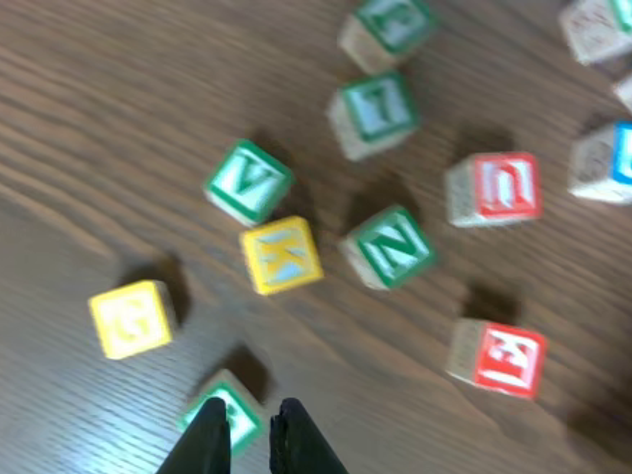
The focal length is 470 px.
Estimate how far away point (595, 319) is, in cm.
24.7
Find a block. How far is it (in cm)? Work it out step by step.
Location: (246, 188)
Edge pixels: (228, 212), (270, 156)
Span in the image = √((270 - 228)² + (212 - 156)²) = 70 px
Real span ≈ 3.3 cm
Depth = focal length × real span / span in the image = 470 × 3.3 / 70 = 22.2 cm
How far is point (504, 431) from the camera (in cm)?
24.3
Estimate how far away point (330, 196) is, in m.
0.250
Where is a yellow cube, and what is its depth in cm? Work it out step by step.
Location: (284, 267)
Edge pixels: (247, 265), (313, 245)
Span in the image = √((313 - 247)² + (265 - 245)²) = 69 px
Real span ≈ 3.2 cm
Depth = focal length × real span / span in the image = 470 × 3.2 / 69 = 21.8 cm
